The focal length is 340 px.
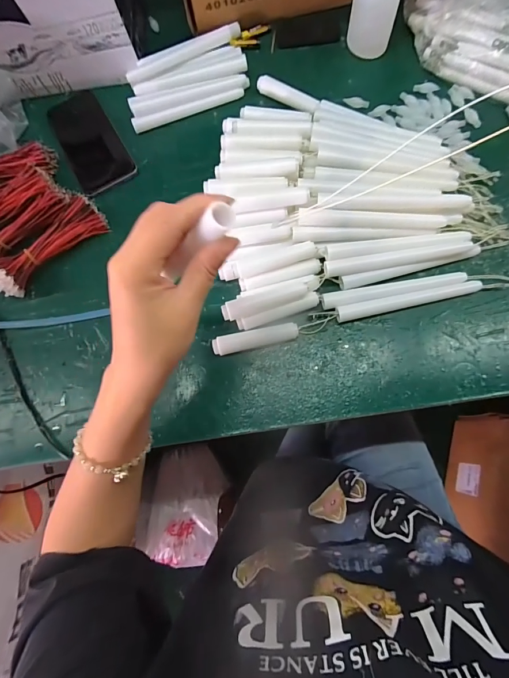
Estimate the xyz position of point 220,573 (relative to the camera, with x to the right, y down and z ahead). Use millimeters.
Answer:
(-32, 221, 318)

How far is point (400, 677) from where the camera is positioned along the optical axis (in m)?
0.180

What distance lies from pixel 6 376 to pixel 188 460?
70.8 centimetres

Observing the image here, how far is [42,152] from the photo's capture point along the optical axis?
420mm

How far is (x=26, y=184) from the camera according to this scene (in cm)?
39.9

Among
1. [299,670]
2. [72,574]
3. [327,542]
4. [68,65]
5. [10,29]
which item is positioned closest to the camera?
[299,670]

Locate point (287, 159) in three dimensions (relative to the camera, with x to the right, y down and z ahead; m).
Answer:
(0.036, -0.195, 0.368)

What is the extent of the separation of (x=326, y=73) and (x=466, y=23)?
0.160m

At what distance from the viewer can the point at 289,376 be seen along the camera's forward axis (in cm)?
35.2

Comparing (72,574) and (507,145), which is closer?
(72,574)

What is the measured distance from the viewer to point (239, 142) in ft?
1.206

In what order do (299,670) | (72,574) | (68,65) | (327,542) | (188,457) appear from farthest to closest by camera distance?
1. (188,457)
2. (68,65)
3. (327,542)
4. (72,574)
5. (299,670)

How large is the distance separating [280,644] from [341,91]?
0.562m

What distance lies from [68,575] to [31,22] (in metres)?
0.566

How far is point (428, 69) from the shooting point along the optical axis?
0.428 meters

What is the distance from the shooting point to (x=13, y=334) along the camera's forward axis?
393mm

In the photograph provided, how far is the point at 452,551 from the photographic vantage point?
0.267m

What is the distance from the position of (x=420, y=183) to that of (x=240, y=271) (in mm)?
213

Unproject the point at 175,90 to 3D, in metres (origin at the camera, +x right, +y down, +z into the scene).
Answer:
(-0.104, -0.326, 0.442)

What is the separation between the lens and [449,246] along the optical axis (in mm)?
350

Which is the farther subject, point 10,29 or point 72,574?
point 10,29

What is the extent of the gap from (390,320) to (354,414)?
0.106 m

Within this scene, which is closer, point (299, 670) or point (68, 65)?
point (299, 670)
